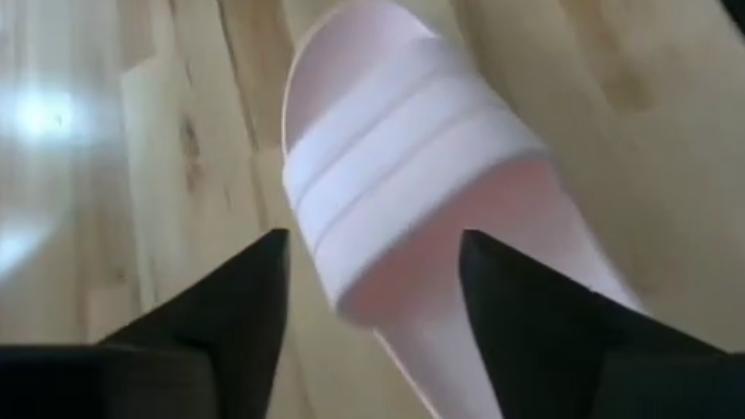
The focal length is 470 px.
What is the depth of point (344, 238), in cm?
16.6
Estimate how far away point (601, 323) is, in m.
0.064
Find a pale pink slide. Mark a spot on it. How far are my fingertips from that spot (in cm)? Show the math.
Where the fingertips would meet: at (384, 254), depth ≈ 11.0 cm
Pale pink slide: at (417, 161), depth ≈ 15.5 cm
Forward = object depth - fingertip depth = 15.5 - 11.0 = 4.5 cm
Right of the fingertips ≈ 1.5 cm
Down from the fingertips ≈ -2.3 cm
Straight-line distance = √(forward² + right² + down²) = √(4.5² + 1.5² + (-2.3)²) = 5.3 cm
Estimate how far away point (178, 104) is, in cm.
30.1
